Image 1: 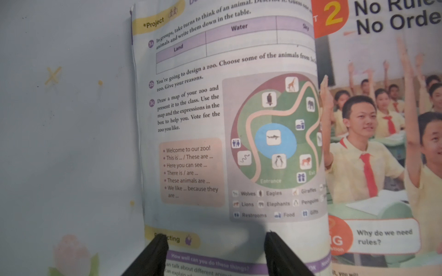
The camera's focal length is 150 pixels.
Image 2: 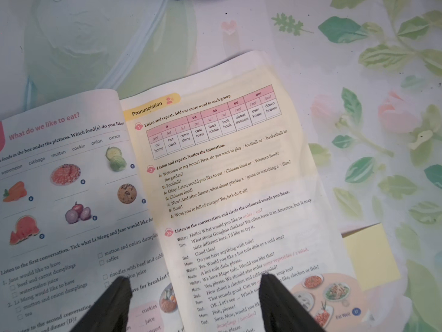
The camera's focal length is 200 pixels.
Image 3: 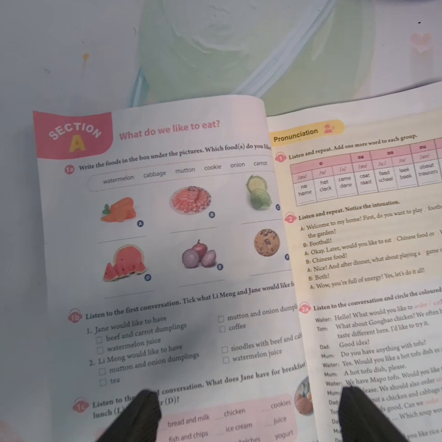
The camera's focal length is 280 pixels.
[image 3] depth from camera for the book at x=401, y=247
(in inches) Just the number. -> 7.7
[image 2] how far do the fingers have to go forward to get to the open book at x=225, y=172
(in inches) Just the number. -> 4.3
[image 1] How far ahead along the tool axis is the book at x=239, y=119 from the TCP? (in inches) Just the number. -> 1.2
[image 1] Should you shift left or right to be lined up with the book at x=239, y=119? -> right
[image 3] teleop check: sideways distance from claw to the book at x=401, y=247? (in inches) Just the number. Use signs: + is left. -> -4.1
